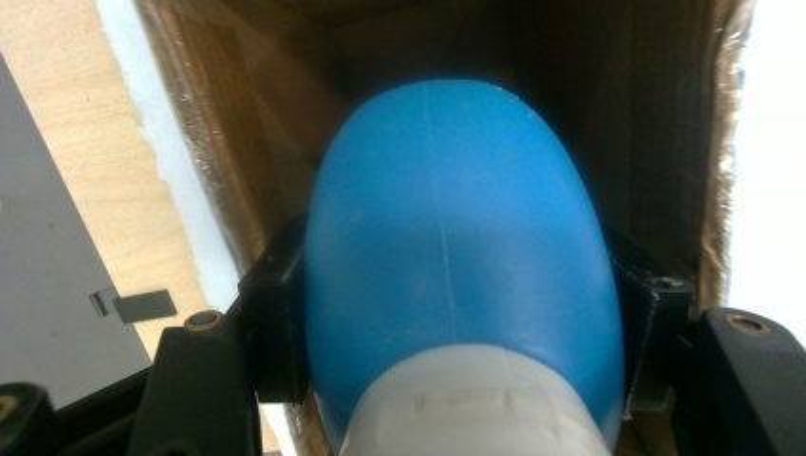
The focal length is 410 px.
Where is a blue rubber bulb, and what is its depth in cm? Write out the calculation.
Pixel: (457, 253)
Edge pixels: (305, 267), (607, 262)
Size in the image = sqrt((607 - 305)**2 + (267 - 262)**2) = 302 px
Physical size ~ 5.6 cm
Depth = focal length * physical size / size in the image = 410 * 5.6 / 302 = 7.6 cm
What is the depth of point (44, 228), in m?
1.043
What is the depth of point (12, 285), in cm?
110.5
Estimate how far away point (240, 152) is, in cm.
8.8
